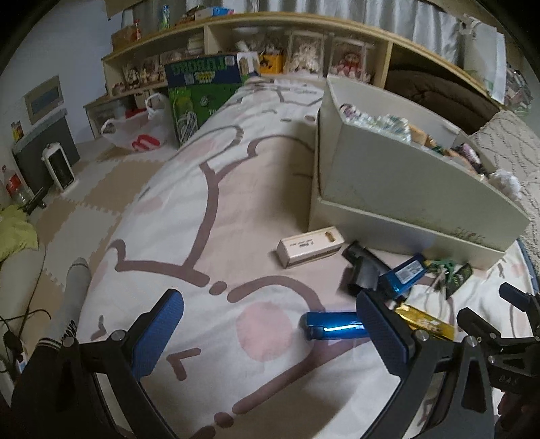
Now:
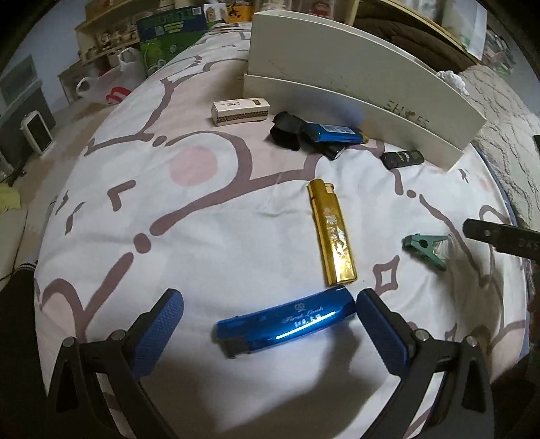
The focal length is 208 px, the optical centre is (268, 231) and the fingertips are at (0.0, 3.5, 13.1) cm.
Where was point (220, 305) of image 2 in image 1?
out of view
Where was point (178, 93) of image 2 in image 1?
[225, 195]
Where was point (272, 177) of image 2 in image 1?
[348, 341]
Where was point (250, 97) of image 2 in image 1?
[321, 228]
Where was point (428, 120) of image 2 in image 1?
[485, 236]
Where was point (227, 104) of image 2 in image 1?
[298, 244]
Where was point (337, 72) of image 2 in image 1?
[416, 204]
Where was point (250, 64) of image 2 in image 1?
[328, 189]
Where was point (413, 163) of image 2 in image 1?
[464, 281]
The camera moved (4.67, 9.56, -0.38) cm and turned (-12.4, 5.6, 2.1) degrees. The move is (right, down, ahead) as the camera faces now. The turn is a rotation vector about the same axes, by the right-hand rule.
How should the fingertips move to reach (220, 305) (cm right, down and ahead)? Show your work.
Match in image 1: out of view, so can't triangulate
Depth by eye ≈ 11.0 cm
Right of the camera ≈ -2.7 cm
Down from the camera ≈ 4.2 cm
From the fingertips = (right, down, depth) - fingertips = (-2.7, 4.2, 11.0) - (0.0, 3.5, 13.1) = (-2.7, 0.7, -2.1) cm
Would the fingertips close on that exact spot? maybe
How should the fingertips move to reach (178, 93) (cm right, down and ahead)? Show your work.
Match in image 1: (225, 195)
Lens distortion: too large to triangulate
Depth by eye ≈ 20.5 cm
Right of the camera ≈ -11.5 cm
Down from the camera ≈ -17.7 cm
From the fingertips = (right, down, depth) - fingertips = (-11.5, -17.7, 20.5) - (0.0, 3.5, 13.1) = (-11.5, -21.2, 7.4) cm
Would the fingertips close on that exact spot? no
